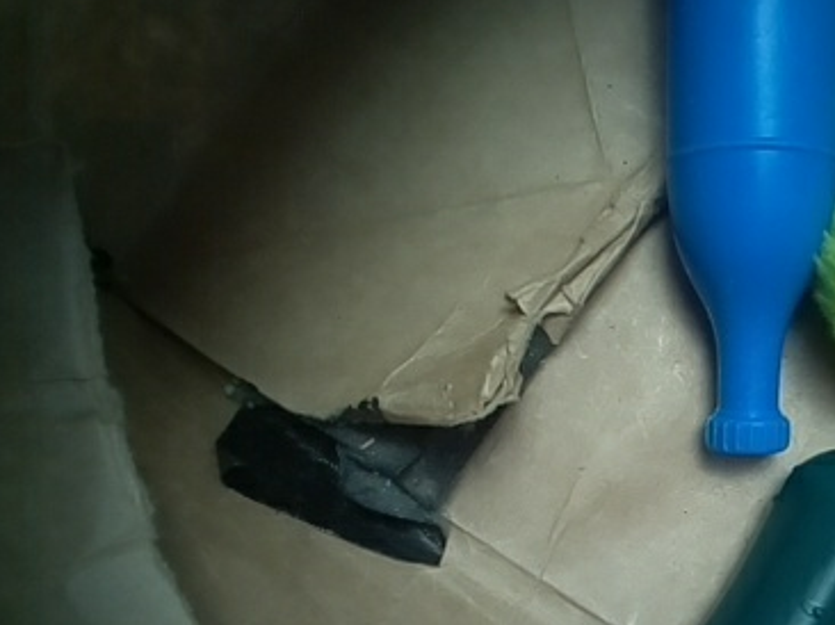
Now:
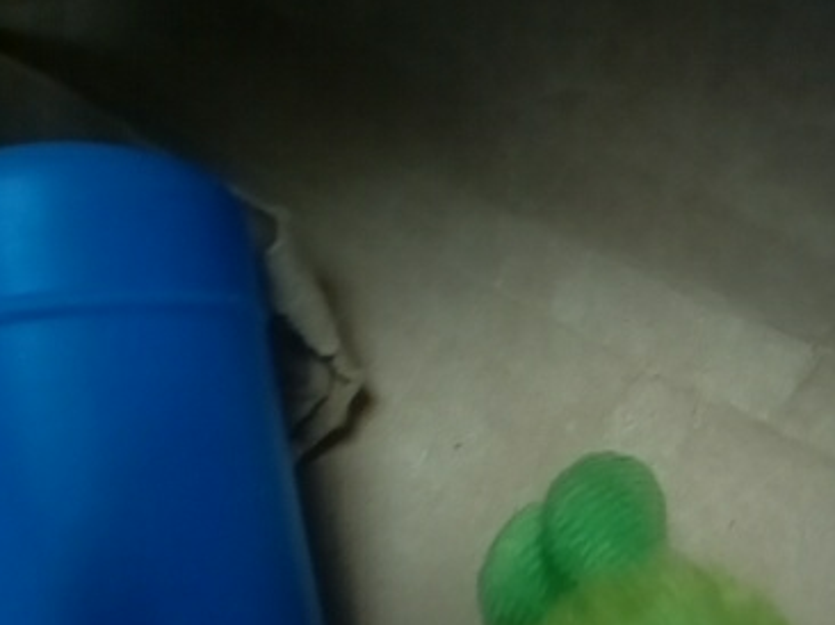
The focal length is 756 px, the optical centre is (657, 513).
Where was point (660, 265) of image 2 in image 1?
out of view
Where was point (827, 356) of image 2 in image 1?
out of view
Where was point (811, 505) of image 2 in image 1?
out of view
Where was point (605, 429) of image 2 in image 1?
out of view
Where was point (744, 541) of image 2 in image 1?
out of view
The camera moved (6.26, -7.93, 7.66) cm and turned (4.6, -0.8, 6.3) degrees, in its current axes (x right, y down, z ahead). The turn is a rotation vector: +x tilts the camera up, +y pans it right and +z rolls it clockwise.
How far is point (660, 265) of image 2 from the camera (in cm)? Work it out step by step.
Same point in image 1: out of view, so can't triangulate
Depth by eye ≈ 9.0 cm
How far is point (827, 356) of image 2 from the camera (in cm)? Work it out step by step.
Same point in image 1: out of view, so can't triangulate
Depth by eye ≈ 9.0 cm
